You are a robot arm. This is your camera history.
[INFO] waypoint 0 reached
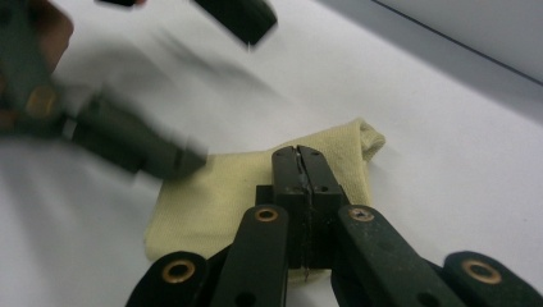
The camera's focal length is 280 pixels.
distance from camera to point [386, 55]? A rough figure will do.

171 mm

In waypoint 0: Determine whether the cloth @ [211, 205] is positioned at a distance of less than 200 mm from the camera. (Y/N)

Y

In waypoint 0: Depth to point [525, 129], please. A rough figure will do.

137 mm

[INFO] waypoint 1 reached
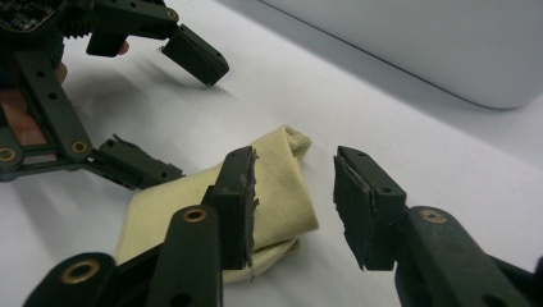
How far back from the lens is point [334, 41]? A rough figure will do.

229 mm

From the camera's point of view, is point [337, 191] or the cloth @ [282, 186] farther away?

the cloth @ [282, 186]

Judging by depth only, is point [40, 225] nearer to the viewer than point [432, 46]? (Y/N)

Y

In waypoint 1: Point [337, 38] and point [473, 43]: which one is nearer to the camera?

point [473, 43]

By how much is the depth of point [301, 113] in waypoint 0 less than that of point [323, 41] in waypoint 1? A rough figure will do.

77 mm

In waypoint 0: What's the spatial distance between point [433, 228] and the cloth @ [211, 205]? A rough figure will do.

92 mm

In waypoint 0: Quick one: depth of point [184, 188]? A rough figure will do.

95 mm

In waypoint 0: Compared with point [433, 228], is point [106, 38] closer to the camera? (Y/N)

N

